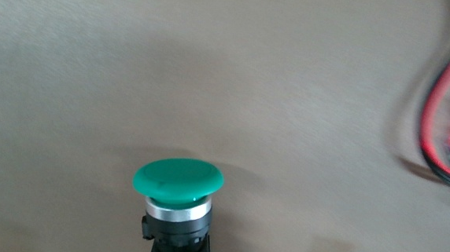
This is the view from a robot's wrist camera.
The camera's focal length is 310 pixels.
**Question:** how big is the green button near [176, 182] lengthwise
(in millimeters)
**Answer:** 36 millimeters

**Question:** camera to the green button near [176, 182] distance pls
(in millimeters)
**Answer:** 120 millimeters

